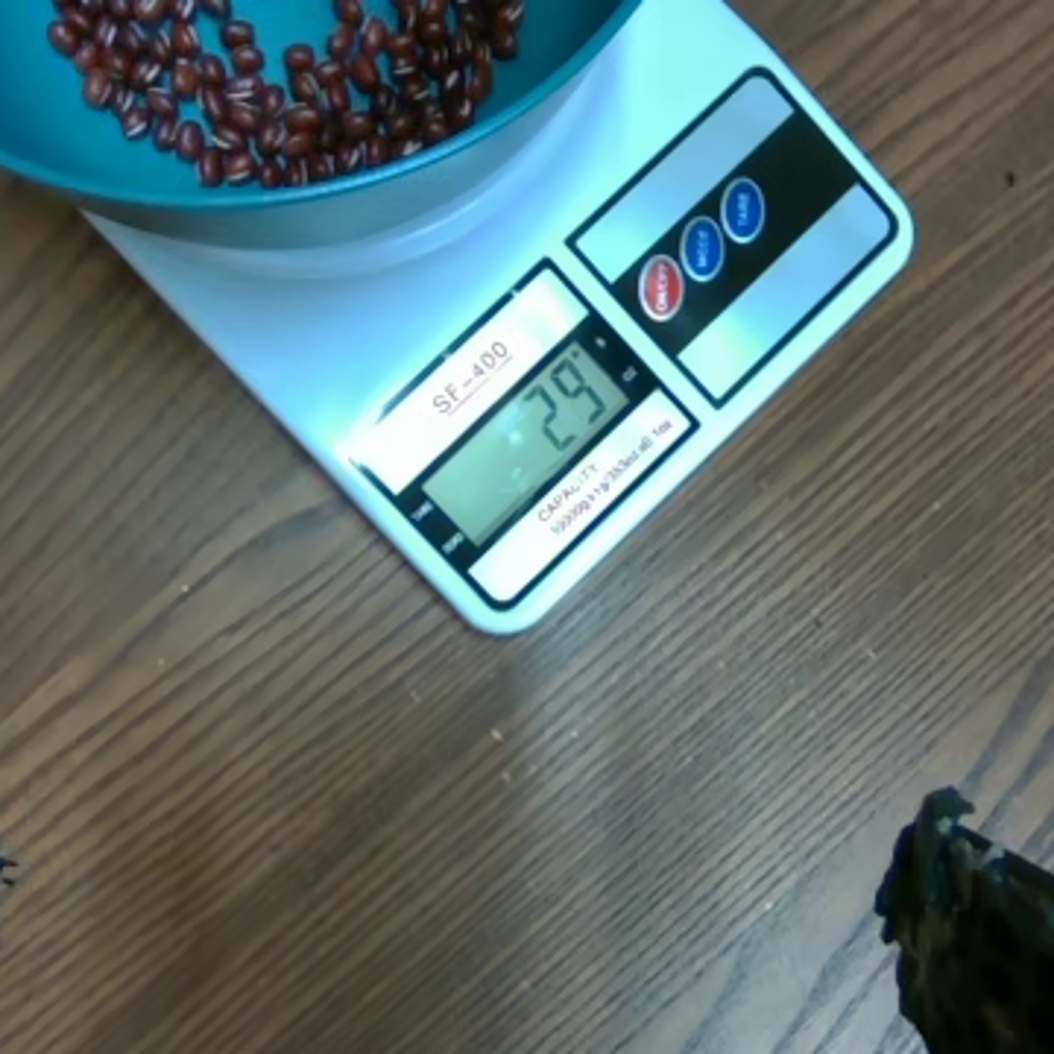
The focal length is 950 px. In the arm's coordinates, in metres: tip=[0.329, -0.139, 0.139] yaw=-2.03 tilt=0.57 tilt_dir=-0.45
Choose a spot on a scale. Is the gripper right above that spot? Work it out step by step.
Scale: pixel (513, 355)
Spot straight below the gripper: (453, 730)
Gap right in the picture ~ 0.013 m
Gap up in the picture ~ 0.090 m
Picture right, in the arm's axes = (cos(yaw), sin(yaw)) = (cos(-2.03), sin(-2.03)) = (-0.443, -0.896)
Picture up, in the arm's axes = (-sin(yaw), cos(yaw)) = (0.896, -0.443)
Move = gap right * picture right + gap up * picture up = 0.013 * (-0.443, -0.896) + 0.090 * (0.896, -0.443) = (0.075, -0.052) m
New position = tip + move = (0.329, -0.139) + (0.075, -0.052) = (0.404, -0.191) m
Length of the move = sqrt(0.075**2 + (-0.052)**2) = 0.091 m
Lined up (within 0.02 m)? 0.091 >= 0.02, so no
